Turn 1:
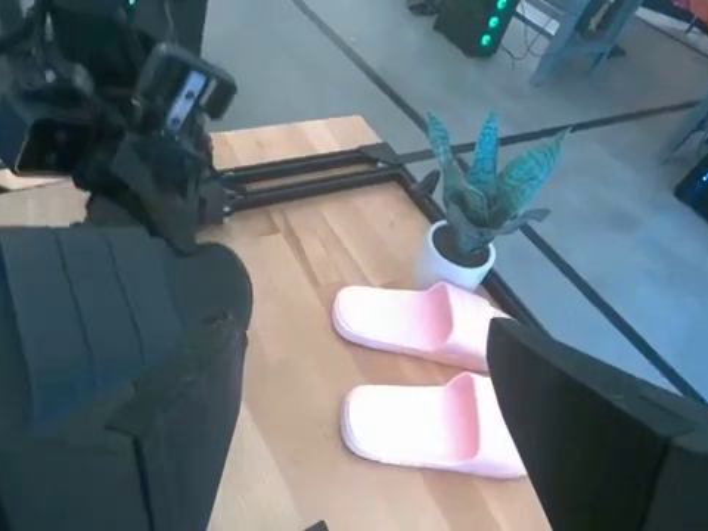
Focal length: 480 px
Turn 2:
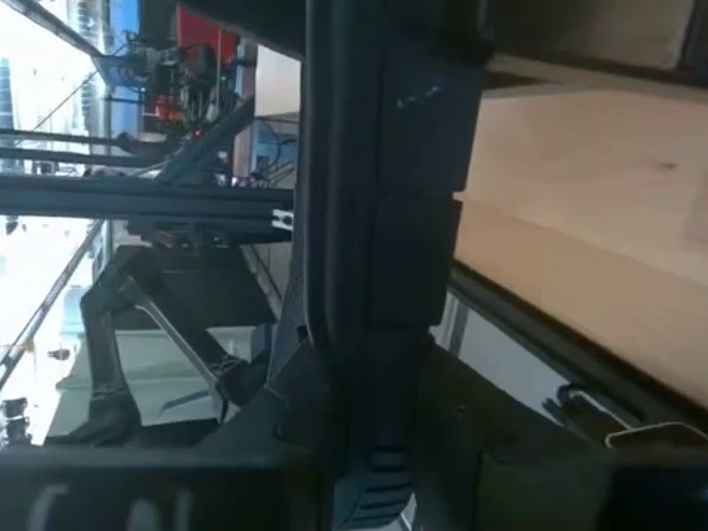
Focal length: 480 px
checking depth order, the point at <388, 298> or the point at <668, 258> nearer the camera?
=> The point at <388, 298> is closest.
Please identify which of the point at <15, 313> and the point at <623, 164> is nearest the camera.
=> The point at <623, 164> is closer.
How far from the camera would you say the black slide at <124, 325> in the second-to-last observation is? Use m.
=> It's about 0.21 m away.
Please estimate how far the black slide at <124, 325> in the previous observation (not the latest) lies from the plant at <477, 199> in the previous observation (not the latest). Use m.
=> roughly 0.42 m
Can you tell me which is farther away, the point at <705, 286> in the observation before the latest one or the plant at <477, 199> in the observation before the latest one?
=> Farther: the point at <705, 286> in the observation before the latest one
